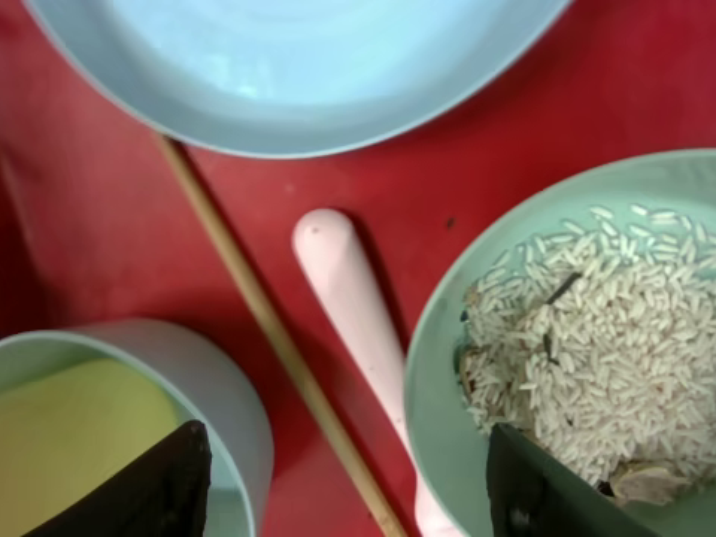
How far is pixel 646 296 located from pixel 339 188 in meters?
0.098

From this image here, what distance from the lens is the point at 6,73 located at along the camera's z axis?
17.6 cm

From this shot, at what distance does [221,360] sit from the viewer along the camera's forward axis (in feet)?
0.583

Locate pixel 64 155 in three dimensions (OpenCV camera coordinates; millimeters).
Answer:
(-111, -43, 180)

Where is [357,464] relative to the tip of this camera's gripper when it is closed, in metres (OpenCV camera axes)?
(0.002, 0.039, 0.088)

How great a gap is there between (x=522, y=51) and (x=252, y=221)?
0.328 ft

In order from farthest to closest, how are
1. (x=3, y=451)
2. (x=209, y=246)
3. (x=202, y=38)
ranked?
(x=209, y=246) → (x=202, y=38) → (x=3, y=451)

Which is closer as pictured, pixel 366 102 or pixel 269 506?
pixel 366 102

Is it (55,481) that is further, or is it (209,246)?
(209,246)

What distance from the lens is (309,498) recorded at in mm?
196

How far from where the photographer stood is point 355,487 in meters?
0.189

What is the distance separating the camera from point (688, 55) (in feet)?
0.434

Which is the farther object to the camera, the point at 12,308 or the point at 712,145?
the point at 12,308

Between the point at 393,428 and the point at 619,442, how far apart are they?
74mm

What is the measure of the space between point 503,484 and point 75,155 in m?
0.181

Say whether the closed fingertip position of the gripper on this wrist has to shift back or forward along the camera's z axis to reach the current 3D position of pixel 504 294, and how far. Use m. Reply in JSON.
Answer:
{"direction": "forward", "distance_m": 0.054}

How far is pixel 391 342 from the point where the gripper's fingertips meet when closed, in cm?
7.3

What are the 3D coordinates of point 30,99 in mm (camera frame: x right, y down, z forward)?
(-123, -63, 177)

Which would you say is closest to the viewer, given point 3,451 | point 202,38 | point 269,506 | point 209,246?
point 3,451

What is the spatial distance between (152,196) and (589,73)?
14.9cm

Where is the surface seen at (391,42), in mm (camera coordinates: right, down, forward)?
(10, -67, 143)

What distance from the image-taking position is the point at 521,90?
14.3 centimetres

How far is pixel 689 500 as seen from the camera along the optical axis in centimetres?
14.7

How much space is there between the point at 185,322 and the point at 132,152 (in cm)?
6.7

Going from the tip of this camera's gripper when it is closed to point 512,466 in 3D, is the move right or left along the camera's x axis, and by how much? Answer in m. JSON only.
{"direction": "right", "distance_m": 0.028}

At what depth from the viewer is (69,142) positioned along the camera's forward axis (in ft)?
0.584

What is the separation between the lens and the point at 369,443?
183mm
